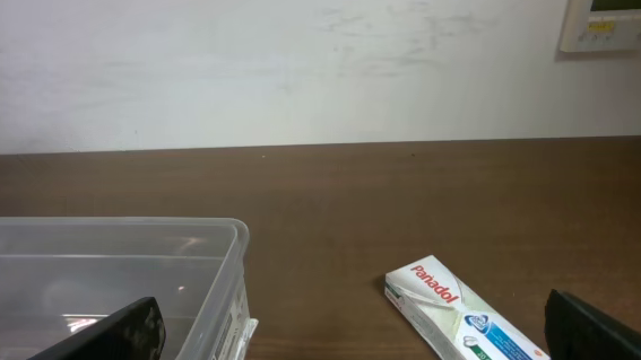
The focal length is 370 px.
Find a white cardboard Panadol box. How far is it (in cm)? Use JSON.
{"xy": [490, 354], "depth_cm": 23.7}
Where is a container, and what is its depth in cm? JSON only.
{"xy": [69, 268], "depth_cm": 29.2}
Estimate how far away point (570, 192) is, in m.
0.466
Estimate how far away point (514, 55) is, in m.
0.554
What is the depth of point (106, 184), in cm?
53.1
